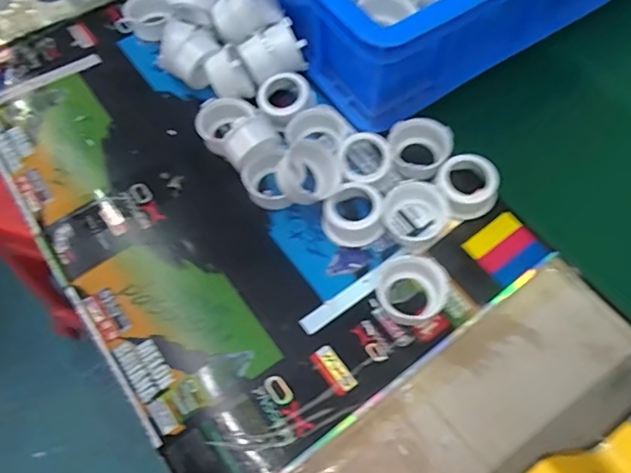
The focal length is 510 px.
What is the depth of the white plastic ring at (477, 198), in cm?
44.8
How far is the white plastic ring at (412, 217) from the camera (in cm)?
44.4
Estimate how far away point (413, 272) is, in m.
0.41
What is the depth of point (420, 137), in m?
0.45
